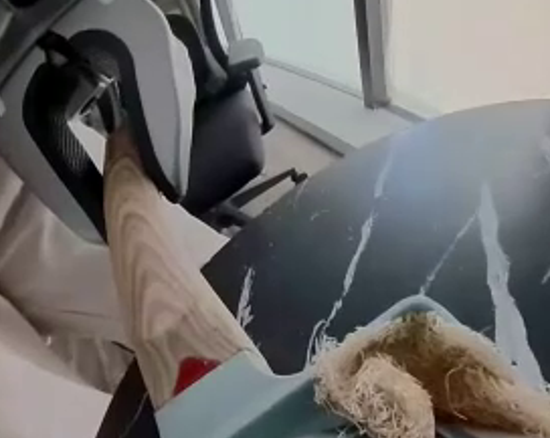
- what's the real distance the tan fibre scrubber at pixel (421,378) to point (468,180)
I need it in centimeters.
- My estimate is 13.4 centimeters.
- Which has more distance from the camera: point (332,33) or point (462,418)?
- Point (332,33).
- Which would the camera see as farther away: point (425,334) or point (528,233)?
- Farther: point (528,233)
